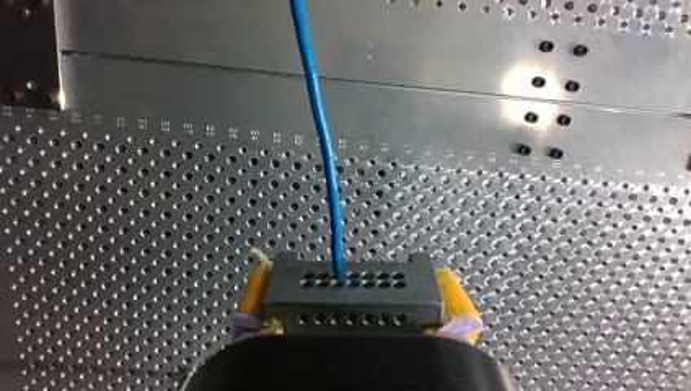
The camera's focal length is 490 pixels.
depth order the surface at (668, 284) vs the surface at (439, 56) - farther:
The surface at (668, 284)
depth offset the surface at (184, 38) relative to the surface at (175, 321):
-0.084 metres
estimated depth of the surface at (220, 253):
0.481 metres
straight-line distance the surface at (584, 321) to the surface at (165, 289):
0.428 metres
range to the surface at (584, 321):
0.508 metres
